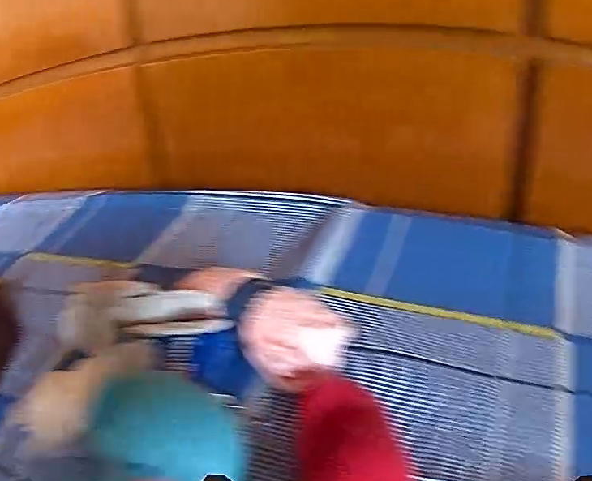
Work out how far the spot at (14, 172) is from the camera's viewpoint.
67.5 cm.
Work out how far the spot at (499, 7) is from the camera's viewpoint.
33.9 cm.
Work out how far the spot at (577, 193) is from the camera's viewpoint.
38.6 cm.
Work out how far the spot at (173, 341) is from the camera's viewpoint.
28.1 cm.
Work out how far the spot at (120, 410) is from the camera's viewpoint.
19.4 cm.
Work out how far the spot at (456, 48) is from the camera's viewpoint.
37.2 cm.
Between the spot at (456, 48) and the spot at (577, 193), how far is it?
16.4 cm.
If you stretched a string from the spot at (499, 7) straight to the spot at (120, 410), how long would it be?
36.9 cm.
